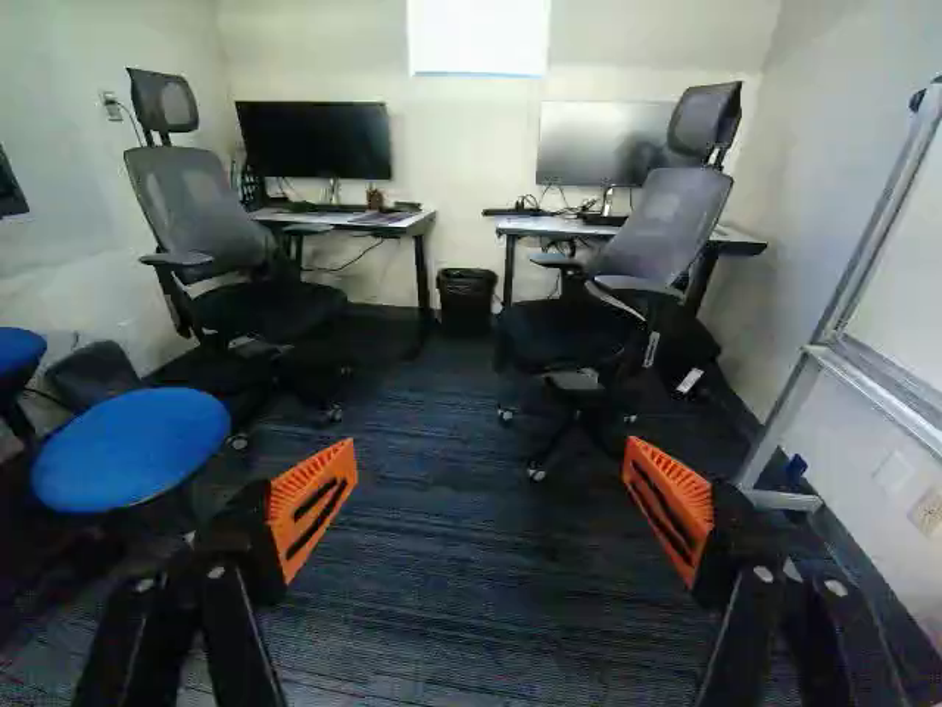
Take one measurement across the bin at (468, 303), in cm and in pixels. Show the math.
Physical span ≈ 31.7 cm
Edge pixels: (440, 303), (490, 303)
Span in pixels = 490 − 440 = 50 px
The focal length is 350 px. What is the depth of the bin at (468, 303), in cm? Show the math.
Depth = focal length × physical span ÷ span in pixels = 350 × 31.7 ÷ 50 = 221.9 cm
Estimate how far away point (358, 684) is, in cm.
79.1
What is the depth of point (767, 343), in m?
1.51
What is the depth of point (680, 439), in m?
1.52
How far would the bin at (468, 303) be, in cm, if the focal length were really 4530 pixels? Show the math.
Depth = focal length × physical span ÷ span in pixels = 4530 × 31.7 ÷ 50 = 2872.0 cm
